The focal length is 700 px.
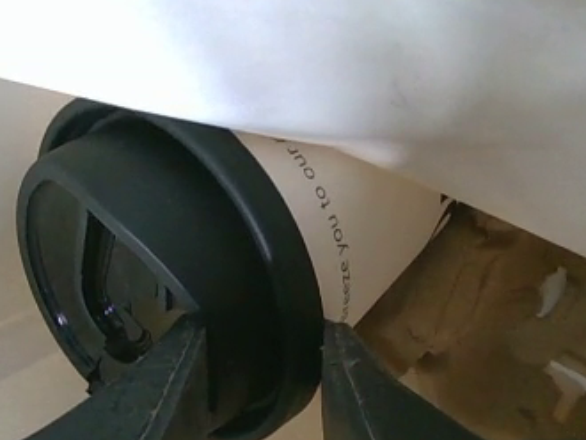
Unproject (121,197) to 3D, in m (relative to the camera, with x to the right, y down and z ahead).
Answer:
(-0.033, -0.004, 0.135)

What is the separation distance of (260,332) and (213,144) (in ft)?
0.13

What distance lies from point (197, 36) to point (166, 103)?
1.5 centimetres

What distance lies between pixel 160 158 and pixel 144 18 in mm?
28

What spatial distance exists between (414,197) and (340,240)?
3.2cm

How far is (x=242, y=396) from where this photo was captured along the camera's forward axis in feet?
0.48

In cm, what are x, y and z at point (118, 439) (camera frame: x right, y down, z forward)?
(-1.9, 2.4, 7.4)

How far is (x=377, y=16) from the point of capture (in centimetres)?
12.5

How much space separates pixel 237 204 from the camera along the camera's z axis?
0.14 meters

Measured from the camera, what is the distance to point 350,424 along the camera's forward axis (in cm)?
9.2

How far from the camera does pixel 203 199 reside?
0.454 feet

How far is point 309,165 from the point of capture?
14.6 centimetres

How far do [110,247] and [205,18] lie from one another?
0.06 meters

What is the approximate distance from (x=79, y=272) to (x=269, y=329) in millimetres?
55

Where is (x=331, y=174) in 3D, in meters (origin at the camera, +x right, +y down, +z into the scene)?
(0.008, -0.010, 0.148)

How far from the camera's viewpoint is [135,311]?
16.7 centimetres

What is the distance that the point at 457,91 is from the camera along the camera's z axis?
0.13 meters

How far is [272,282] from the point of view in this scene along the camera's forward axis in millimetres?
140
